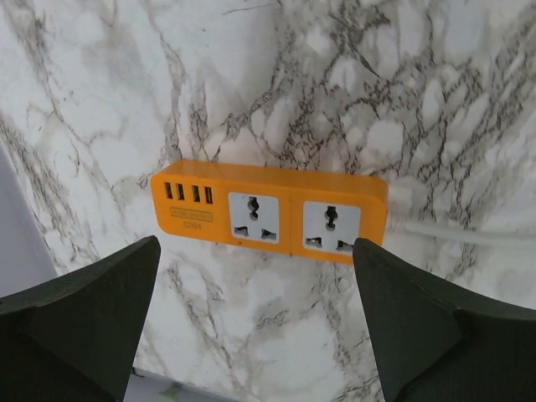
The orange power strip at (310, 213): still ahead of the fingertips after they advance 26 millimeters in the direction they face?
Yes

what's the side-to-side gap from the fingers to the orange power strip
I'd say 31 millimeters to the right.

